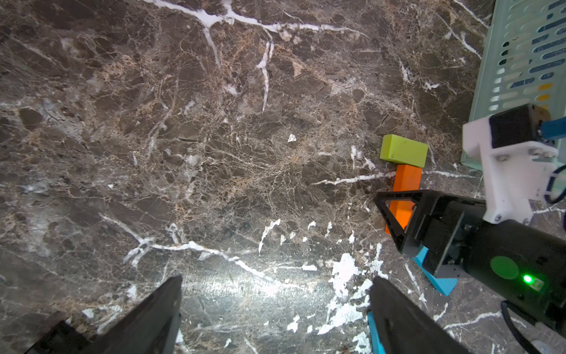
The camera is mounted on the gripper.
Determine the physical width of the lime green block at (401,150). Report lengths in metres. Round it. My estimate is 0.03 m.
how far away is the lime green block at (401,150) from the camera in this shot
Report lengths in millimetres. Its depth is about 255 mm.
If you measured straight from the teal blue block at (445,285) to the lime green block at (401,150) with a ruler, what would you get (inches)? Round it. It's about 8 in.
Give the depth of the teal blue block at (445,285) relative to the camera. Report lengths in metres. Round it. Estimated at 0.29 m.
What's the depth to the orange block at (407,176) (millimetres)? 260 mm, roughly.
